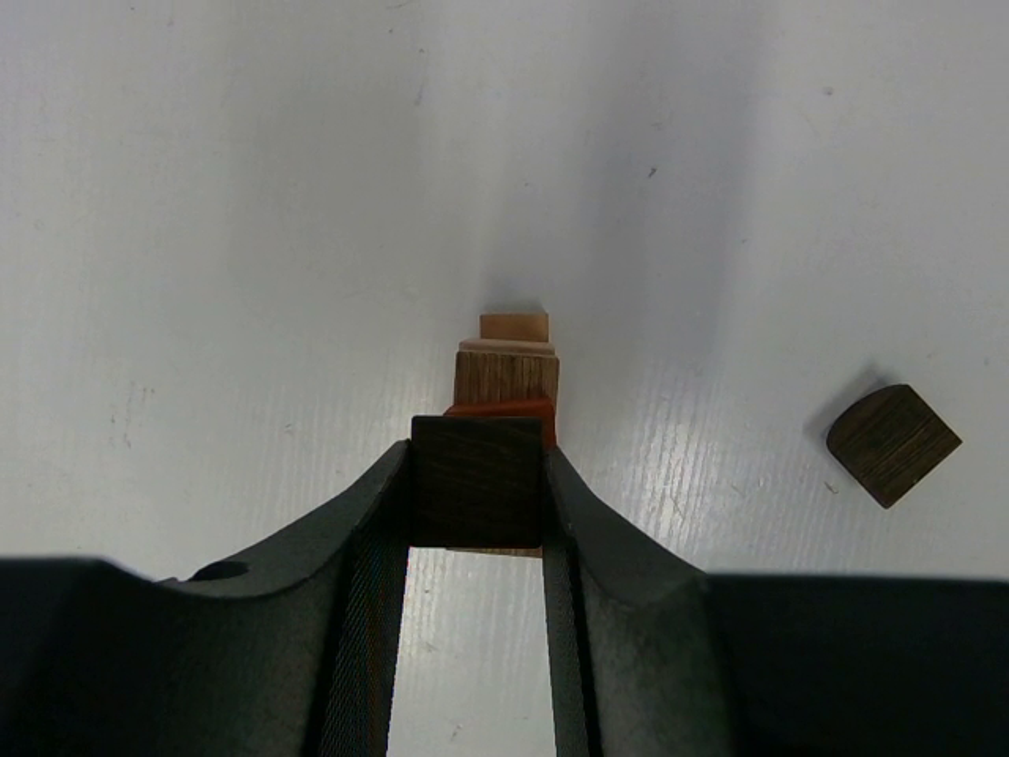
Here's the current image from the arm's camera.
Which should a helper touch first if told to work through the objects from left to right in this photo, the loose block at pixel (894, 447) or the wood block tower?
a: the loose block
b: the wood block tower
b: the wood block tower
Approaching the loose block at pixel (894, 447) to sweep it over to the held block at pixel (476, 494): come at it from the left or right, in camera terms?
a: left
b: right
b: right
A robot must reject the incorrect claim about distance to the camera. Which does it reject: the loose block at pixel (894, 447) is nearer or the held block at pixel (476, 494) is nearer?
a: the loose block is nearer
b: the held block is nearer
a: the loose block is nearer
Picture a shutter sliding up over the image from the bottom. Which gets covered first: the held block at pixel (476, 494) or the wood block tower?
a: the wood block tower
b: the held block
b: the held block
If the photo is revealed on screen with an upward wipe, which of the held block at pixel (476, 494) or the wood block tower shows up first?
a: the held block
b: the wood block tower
a: the held block
